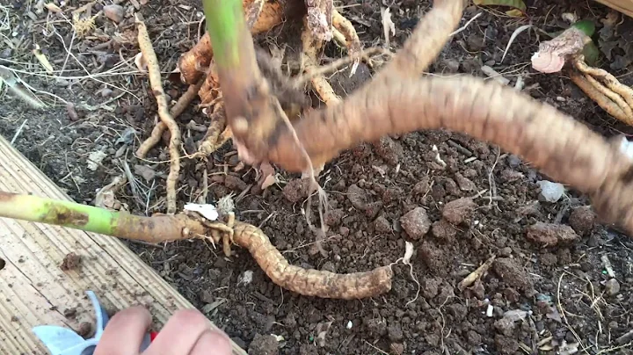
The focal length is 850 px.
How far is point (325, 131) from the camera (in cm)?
75.4
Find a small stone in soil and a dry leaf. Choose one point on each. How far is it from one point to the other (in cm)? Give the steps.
Small stone in soil: pixel (550, 234), depth ≈ 95.8 cm
Dry leaf: pixel (387, 25), depth ≈ 101.9 cm
Offset in the image plane ≈ 30.6 cm
Depth offset = 101.9 - 95.8 = 6.1 cm
Total distance = √(offset in the image plane² + depth offset²) = √(30.6² + 6.1²) = 31.2 cm
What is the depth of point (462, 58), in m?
1.101
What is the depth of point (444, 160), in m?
1.022
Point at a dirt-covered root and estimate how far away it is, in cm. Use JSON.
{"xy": [162, 113], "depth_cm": 103.8}
